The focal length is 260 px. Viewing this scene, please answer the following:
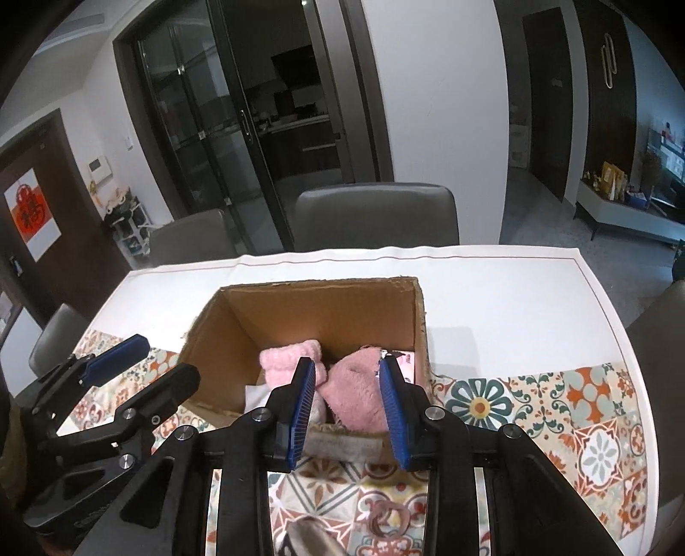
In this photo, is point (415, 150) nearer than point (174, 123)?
Yes

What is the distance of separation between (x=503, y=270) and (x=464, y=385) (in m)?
0.249

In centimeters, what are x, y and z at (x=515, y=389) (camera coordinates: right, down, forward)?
(21.8, 12.3, 27.3)

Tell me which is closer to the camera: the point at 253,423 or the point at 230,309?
the point at 253,423

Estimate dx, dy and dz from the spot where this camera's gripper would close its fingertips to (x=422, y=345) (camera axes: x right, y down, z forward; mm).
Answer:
(55, 1, 58)

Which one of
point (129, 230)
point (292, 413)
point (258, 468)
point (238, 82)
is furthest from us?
point (129, 230)

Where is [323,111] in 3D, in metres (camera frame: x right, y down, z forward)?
(-0.295, -2.334, 2.776)

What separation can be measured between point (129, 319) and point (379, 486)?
0.733 m

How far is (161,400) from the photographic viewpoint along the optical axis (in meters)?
0.092

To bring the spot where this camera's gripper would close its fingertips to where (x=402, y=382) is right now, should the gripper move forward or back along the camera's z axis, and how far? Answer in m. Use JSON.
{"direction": "back", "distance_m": 0.032}

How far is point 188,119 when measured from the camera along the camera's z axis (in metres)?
1.148

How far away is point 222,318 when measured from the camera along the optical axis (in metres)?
0.294

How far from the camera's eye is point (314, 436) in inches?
6.60

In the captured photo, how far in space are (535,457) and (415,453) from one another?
0.126ft

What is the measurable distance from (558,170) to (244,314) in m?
3.017

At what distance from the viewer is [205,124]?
1.182 metres

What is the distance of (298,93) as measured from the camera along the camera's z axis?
2680mm

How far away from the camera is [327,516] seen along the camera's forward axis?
0.214 metres

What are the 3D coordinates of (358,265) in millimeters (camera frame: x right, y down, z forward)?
(23, -56, 513)

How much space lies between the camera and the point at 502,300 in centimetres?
37.9

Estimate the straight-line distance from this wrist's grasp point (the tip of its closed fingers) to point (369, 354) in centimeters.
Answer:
18.1

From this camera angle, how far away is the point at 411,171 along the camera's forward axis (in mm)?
1154

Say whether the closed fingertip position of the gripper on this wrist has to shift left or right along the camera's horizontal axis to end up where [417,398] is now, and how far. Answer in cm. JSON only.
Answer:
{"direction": "right", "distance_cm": 2.5}

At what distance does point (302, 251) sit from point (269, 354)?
1.207 feet

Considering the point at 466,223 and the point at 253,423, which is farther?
the point at 466,223

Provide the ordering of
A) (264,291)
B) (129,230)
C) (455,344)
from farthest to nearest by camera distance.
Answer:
(129,230) → (455,344) → (264,291)

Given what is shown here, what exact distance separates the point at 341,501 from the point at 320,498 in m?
0.024
